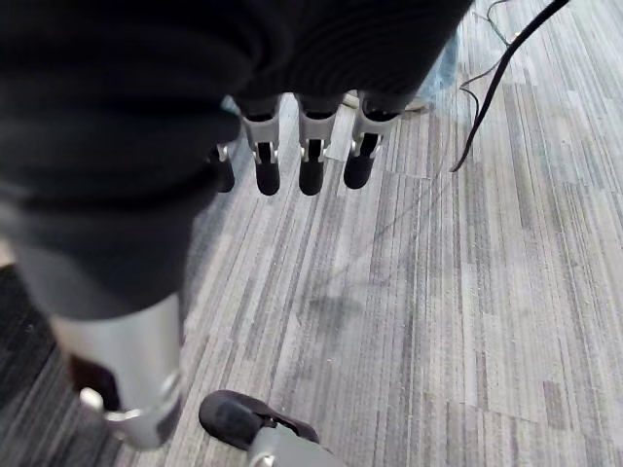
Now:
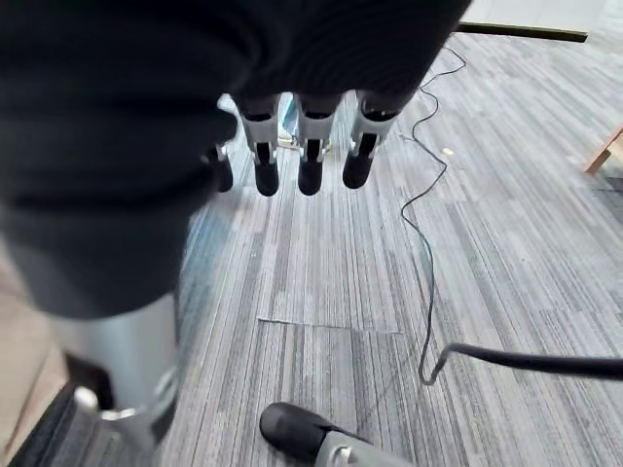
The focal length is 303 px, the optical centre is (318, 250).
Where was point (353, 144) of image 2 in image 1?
on the gripper
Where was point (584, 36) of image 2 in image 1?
out of view
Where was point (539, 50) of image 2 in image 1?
out of view
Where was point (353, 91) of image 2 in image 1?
on the gripper
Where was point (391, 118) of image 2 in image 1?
on the gripper
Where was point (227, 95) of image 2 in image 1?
on the gripper
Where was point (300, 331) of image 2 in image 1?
hidden
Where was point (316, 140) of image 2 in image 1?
on the gripper
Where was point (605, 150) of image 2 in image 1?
out of view
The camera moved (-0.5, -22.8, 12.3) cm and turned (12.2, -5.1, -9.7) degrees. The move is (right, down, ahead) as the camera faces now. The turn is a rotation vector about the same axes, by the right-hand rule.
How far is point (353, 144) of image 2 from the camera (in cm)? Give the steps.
Same point in image 1: it moves with the camera, so can't triangulate
Depth ≈ 15.5 cm
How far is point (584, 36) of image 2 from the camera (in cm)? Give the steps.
Same point in image 1: out of view, so can't triangulate
Depth ≈ 4.5 cm
